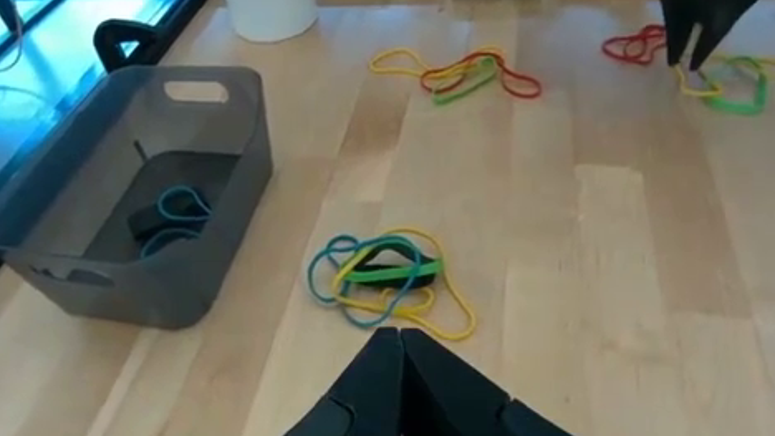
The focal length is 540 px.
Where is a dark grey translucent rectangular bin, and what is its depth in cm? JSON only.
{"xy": [146, 140], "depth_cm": 47.3}
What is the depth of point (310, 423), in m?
0.07
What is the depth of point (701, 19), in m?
0.43
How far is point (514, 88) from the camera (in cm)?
48.8
